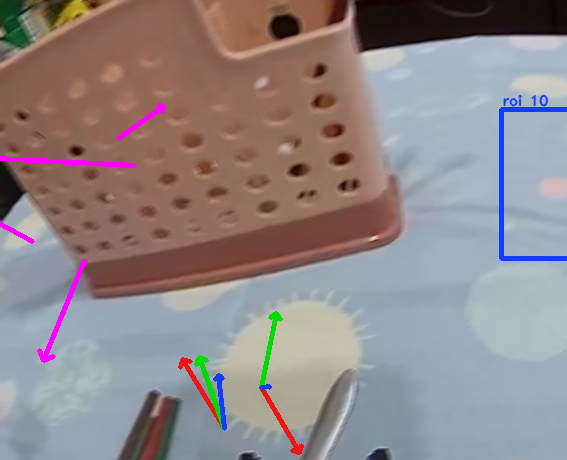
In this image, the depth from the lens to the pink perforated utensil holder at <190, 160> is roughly 21.6 cm.
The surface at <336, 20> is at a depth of 19.9 cm.
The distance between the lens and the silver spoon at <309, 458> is 15.9 cm.
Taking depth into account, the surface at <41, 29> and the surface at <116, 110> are 84.7 cm apart.
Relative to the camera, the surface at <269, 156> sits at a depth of 21.3 cm.
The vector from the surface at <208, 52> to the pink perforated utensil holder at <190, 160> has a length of 5.1 cm.
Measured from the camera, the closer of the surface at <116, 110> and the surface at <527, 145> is the surface at <116, 110>.
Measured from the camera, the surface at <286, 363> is 19.7 cm away.
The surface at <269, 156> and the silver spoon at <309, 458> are 12.4 cm apart.
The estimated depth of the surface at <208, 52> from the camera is 18.4 cm.
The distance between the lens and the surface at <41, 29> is 85.3 cm.
